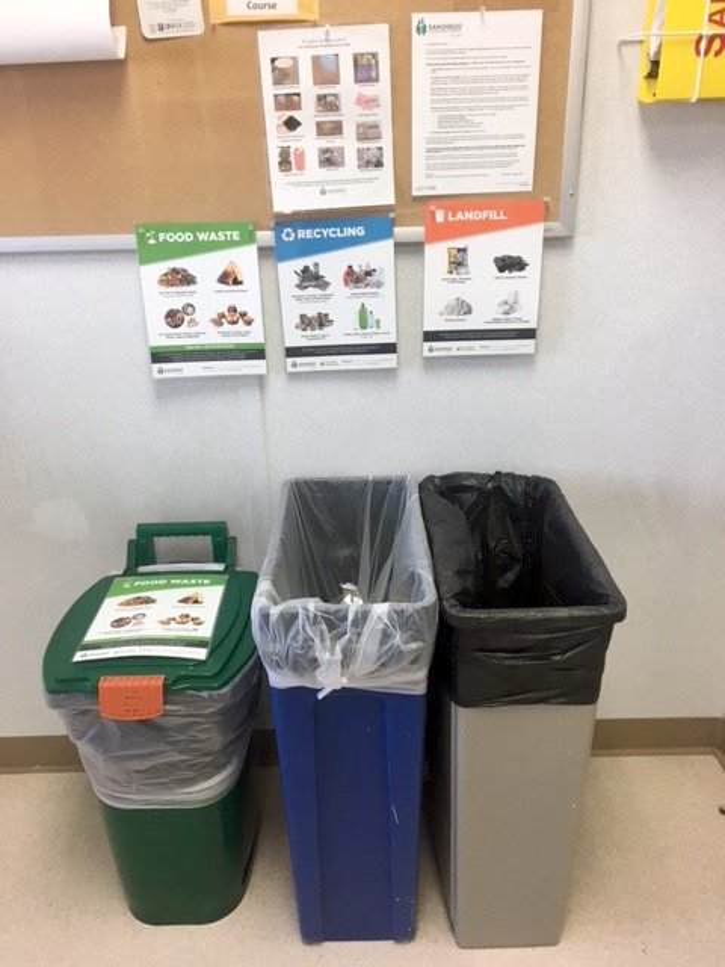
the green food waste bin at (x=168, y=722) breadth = 0.3 m
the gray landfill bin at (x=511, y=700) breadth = 0.3 m
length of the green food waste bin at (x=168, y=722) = 0.7 m
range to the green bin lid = 1.7 m
